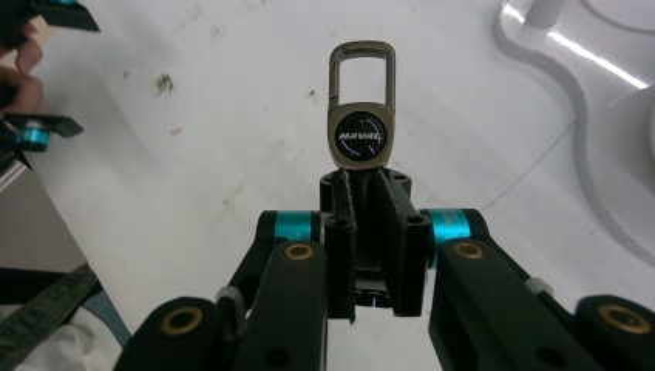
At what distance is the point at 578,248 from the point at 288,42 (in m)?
0.278

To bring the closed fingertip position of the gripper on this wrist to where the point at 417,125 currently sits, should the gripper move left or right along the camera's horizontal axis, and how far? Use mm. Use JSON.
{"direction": "right", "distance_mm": 62}

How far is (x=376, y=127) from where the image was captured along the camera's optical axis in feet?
0.389

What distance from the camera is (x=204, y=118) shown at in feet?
1.025

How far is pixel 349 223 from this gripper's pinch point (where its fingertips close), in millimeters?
32

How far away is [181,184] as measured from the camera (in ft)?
0.997

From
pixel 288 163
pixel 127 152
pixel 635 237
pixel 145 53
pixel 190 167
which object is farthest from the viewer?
pixel 145 53

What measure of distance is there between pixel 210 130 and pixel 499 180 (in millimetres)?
244

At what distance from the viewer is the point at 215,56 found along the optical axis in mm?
324

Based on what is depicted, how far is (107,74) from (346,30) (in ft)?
0.859

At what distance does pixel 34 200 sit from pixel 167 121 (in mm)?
1112

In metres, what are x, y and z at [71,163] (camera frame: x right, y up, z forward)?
(-0.263, 0.023, 0.344)

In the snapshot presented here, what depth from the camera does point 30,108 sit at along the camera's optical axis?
0.261 m

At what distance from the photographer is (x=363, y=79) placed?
0.278 m

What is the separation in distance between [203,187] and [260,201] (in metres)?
0.058

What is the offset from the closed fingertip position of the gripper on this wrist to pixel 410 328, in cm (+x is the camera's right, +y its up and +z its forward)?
(4.9, -9.4, 12.1)

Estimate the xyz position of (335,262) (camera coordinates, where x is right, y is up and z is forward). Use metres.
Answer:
(0.002, -0.018, 0.080)

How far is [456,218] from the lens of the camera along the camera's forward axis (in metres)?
0.087

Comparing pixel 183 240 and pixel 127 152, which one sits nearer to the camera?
pixel 183 240

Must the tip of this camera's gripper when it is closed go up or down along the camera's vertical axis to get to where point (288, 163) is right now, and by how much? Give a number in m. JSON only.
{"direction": "up", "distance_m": 0.025}

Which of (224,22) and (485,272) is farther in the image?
(224,22)

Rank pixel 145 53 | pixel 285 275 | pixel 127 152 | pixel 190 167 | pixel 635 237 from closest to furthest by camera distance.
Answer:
pixel 285 275 → pixel 635 237 → pixel 190 167 → pixel 127 152 → pixel 145 53

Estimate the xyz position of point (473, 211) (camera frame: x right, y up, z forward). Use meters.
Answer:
(0.039, -0.007, 0.088)

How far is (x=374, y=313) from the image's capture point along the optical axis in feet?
0.792

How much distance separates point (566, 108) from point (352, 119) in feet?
0.658

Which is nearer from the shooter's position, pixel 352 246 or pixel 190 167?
pixel 352 246

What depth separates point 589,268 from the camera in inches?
8.44
